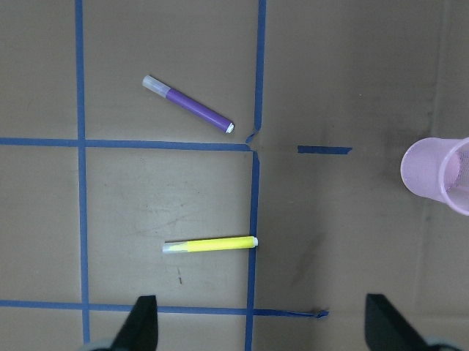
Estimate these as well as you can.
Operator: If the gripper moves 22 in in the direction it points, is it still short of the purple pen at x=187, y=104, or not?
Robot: No.
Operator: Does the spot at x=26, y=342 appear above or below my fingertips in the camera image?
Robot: Below.
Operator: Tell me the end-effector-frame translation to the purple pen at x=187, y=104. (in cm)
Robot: Left: 7.7 cm / up: 12.2 cm / forward: 30.3 cm.
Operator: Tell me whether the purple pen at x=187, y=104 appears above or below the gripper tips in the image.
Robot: Above.
